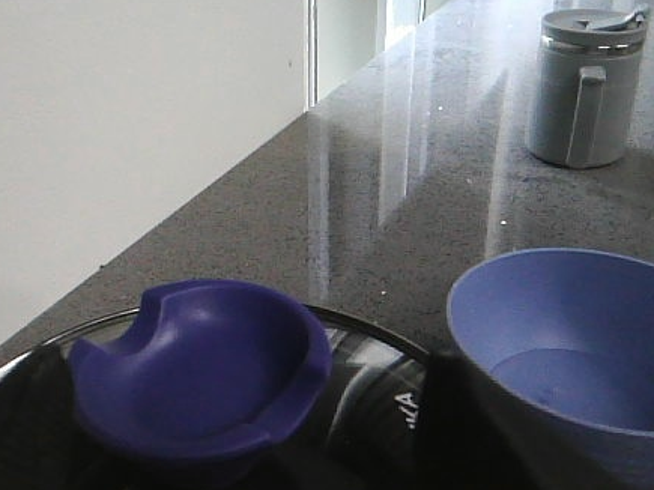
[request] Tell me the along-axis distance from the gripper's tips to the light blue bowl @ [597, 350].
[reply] 0.273 metres ahead.
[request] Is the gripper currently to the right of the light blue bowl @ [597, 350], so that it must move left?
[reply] nope
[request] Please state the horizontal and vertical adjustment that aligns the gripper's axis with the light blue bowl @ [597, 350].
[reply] Move 0.206 metres to the right and 0.168 metres down.
